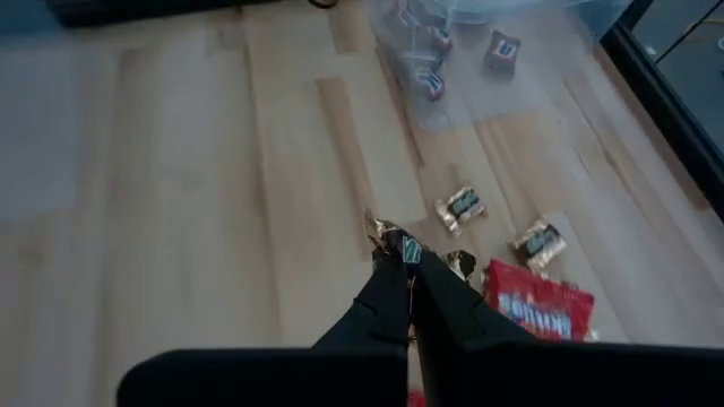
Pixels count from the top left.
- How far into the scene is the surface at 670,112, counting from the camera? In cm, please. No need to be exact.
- 35 cm
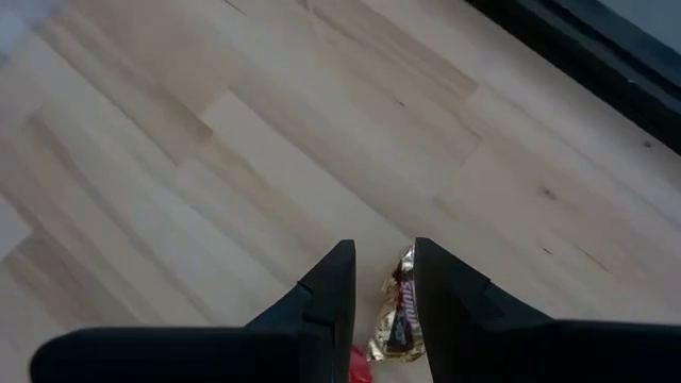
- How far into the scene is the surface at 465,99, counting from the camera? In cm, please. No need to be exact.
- 19 cm
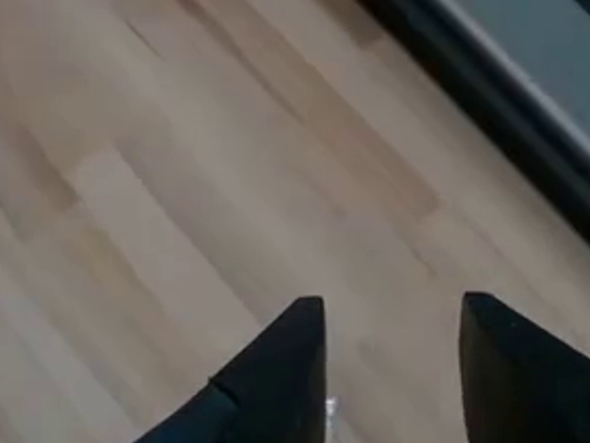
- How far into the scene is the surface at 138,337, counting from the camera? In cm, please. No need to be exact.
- 25 cm
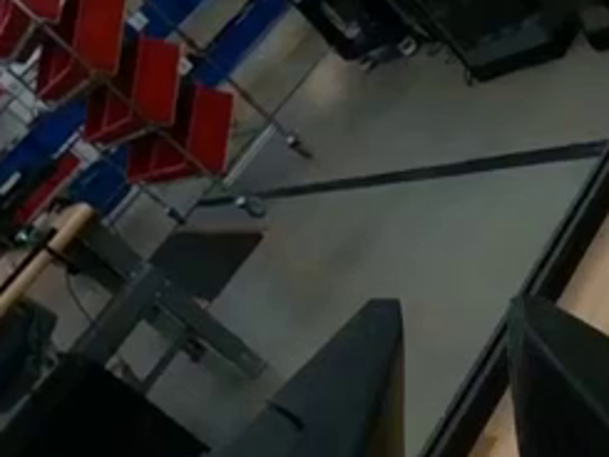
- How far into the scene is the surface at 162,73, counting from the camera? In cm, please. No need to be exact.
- 378 cm
